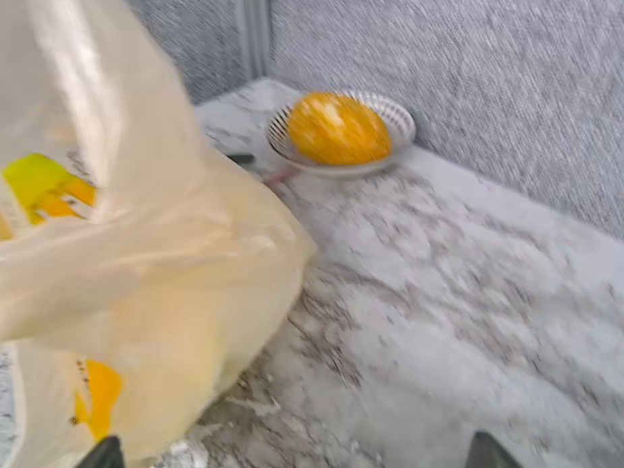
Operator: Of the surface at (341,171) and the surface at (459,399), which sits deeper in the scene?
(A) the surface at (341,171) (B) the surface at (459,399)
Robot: A
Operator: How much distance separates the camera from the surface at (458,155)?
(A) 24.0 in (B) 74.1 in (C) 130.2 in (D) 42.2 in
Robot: A
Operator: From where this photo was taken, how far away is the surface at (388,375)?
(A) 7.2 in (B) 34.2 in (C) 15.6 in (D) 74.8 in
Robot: C
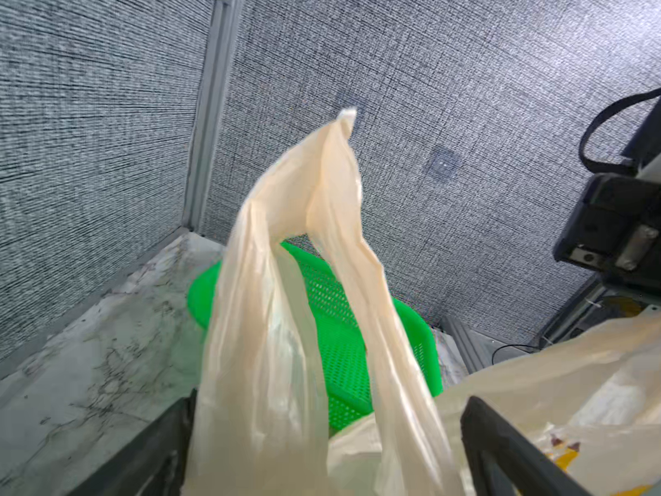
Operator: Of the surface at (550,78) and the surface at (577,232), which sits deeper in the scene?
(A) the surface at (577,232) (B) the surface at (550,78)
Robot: B
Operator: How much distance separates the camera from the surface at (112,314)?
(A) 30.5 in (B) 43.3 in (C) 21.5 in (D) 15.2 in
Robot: D
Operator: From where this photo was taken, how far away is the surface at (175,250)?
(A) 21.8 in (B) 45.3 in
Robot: A
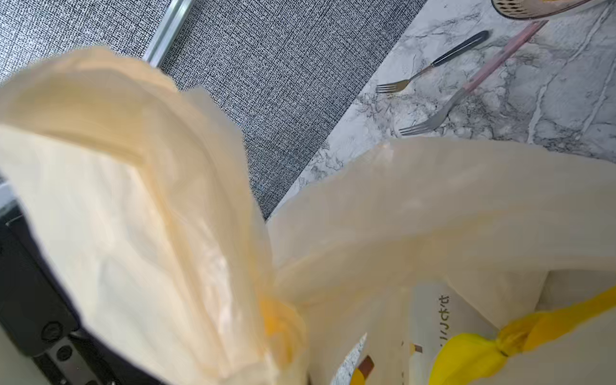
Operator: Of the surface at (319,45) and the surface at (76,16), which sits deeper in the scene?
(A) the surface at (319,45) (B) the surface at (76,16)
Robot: A
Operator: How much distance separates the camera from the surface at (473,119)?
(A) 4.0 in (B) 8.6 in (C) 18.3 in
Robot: C
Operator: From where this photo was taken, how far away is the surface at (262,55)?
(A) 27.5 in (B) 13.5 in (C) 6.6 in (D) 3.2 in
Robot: A
